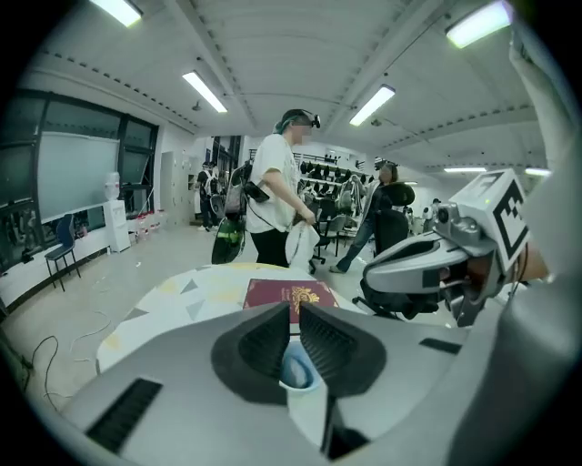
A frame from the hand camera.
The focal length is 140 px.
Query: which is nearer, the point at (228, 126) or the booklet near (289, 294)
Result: the booklet near (289, 294)
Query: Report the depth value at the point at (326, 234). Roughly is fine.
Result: 7 ft
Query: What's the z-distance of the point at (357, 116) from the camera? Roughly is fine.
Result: 6 ft
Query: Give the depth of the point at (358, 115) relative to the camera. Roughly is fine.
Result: 6 ft
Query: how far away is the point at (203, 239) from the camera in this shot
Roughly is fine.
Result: 8 ft
